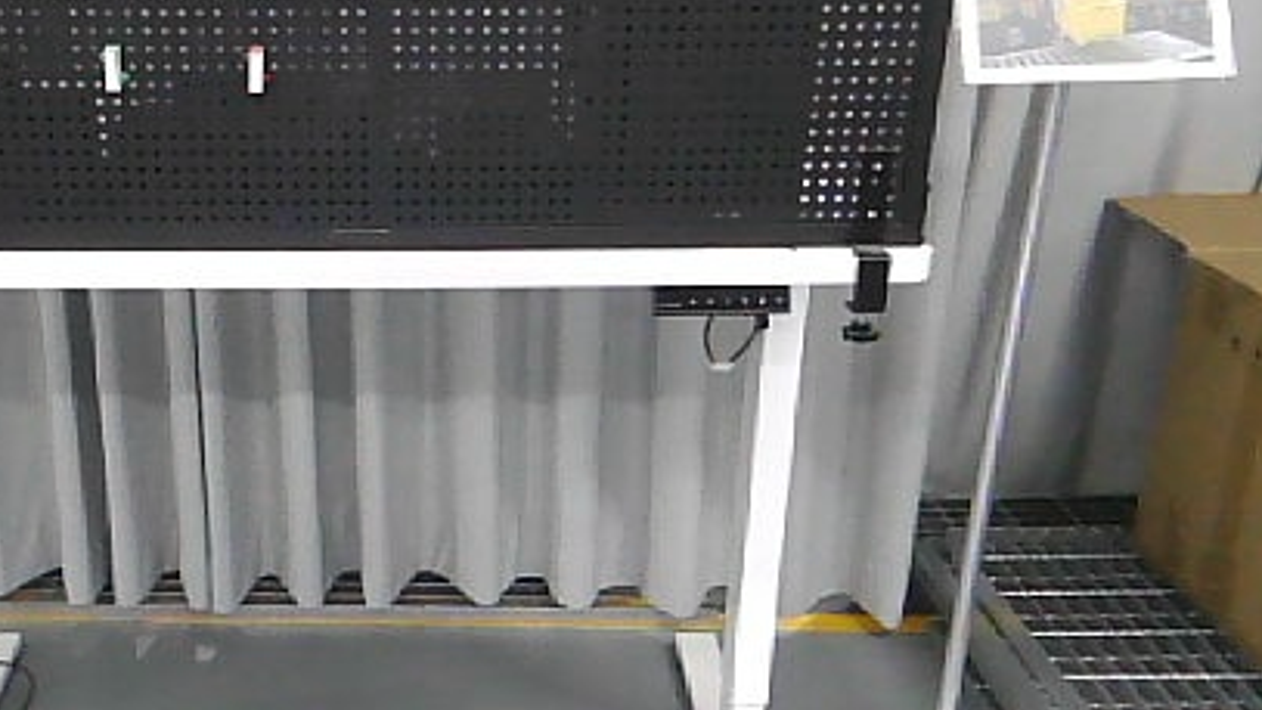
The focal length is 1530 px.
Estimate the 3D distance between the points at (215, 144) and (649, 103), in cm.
39.4
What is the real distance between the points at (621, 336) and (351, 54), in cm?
97.7
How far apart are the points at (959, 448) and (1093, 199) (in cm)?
44.0
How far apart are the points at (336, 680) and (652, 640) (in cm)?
49.9
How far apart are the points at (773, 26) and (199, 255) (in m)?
0.56
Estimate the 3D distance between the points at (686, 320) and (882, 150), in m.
0.80
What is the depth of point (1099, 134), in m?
2.18
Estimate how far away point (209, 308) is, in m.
2.18
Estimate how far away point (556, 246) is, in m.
1.44
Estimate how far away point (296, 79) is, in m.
1.36
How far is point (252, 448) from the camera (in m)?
2.33
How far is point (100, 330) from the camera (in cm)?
221.5
